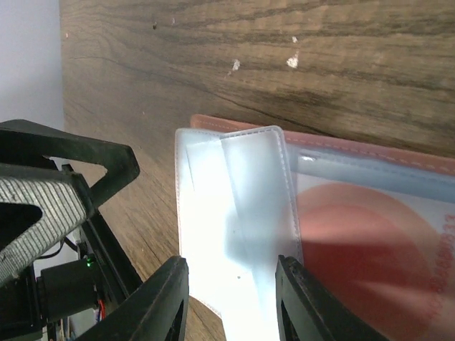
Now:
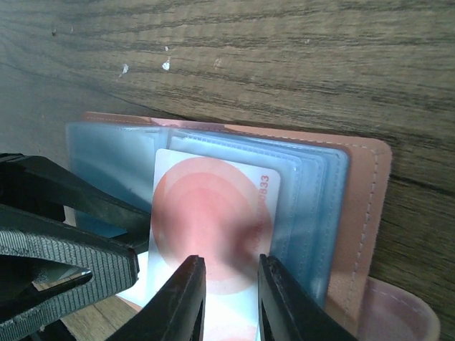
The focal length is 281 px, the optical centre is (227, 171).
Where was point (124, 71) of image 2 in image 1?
[234, 68]
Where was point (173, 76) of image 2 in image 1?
[303, 75]
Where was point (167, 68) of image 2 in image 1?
[294, 65]
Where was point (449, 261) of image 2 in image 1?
out of view
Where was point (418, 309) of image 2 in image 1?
out of view
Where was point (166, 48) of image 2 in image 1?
[294, 39]
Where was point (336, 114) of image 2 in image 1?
out of view
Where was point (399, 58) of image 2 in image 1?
out of view
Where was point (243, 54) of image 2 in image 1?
[429, 45]
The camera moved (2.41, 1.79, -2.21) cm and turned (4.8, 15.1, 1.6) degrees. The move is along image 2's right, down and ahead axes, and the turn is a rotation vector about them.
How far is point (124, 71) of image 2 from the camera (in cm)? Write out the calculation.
Same point in image 1: (234, 68)
Lens distortion: small
Without the rotation = (234, 68) rotated by (-4.8, -15.1, -1.6) degrees = (157, 92)
Parallax in x = 157 - 124 = 33 px
Pixels from centre = 157 - 227 = -70 px
Depth = (focal length * move right - pixels from centre * move ahead) / parallax = (281 * 2.41 - (-70) * (-2.21)) / 33 = (677.21 - 154.7) / 33 = 522.51 / 33 = 15.8 cm
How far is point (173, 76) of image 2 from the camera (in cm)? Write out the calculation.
Same point in image 1: (303, 75)
Lens distortion: small
Without the rotation = (303, 75) rotated by (-4.8, -15.1, -1.6) degrees = (224, 102)
Parallax in x = 224 - 173 = 51 px
Pixels from centre = 224 - 227 = -3 px
Depth = (focal length * move right - pixels from centre * move ahead) / parallax = (281 * 2.41 - (-3) * (-2.21)) / 51 = (677.21 - 6.63) / 51 = 670.58 / 51 = 13.1 cm
